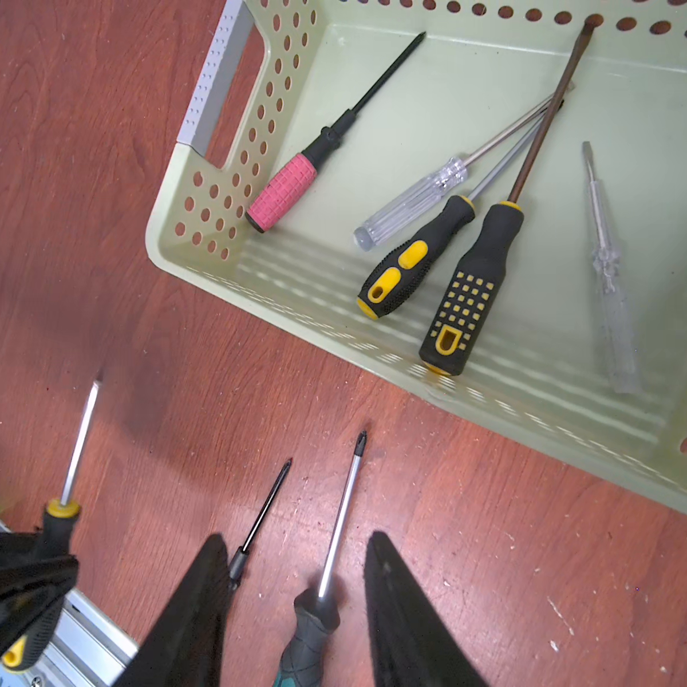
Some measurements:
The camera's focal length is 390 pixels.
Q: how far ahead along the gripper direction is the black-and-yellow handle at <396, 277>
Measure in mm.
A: About 156 mm along the axis.
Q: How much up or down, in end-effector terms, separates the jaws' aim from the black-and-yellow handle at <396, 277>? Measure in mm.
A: Moving 17 mm up aligns it.
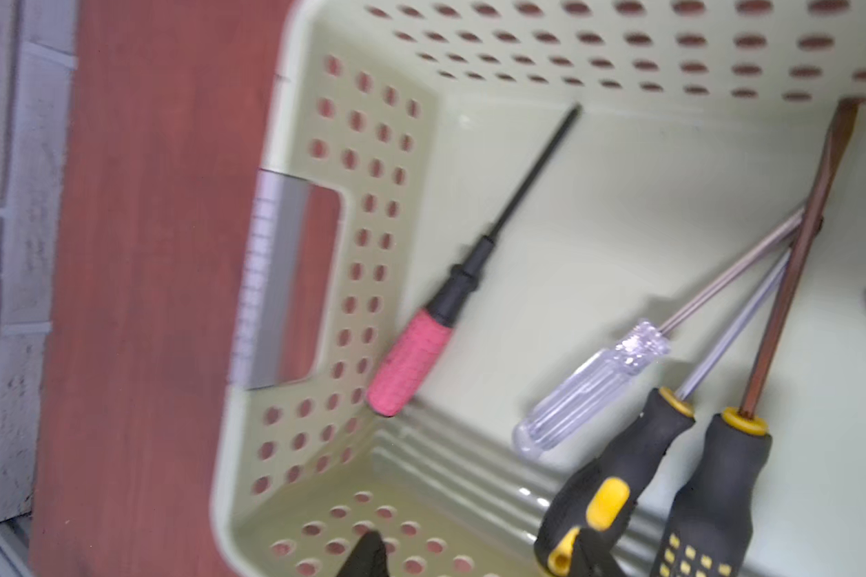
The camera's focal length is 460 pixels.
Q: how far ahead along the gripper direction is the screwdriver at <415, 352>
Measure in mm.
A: About 121 mm along the axis.
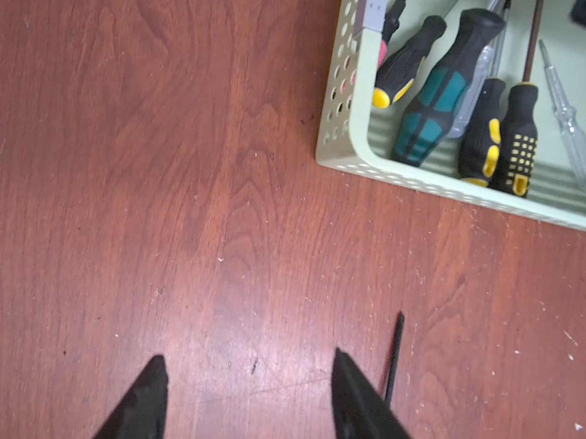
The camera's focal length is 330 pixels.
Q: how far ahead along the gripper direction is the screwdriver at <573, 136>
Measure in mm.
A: About 212 mm along the axis.
